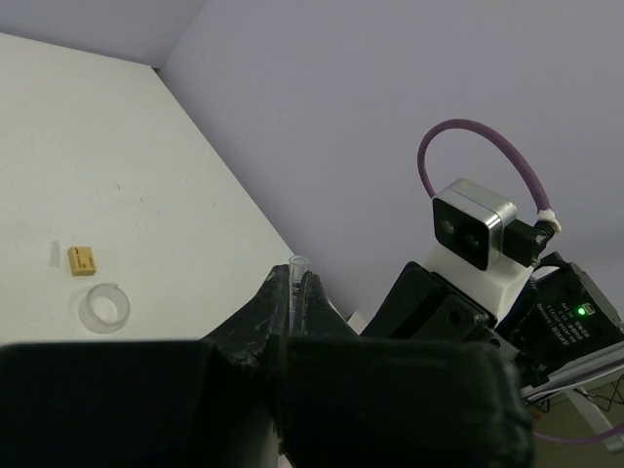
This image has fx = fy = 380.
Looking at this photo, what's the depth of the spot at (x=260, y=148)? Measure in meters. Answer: around 0.822 m
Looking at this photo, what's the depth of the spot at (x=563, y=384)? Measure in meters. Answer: around 0.682 m
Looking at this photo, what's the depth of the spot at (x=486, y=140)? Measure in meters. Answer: around 0.651 m
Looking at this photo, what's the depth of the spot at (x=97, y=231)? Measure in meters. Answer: around 0.484 m
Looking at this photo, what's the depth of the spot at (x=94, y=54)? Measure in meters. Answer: around 0.704 m
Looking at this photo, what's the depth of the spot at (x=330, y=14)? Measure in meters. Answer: around 0.705 m
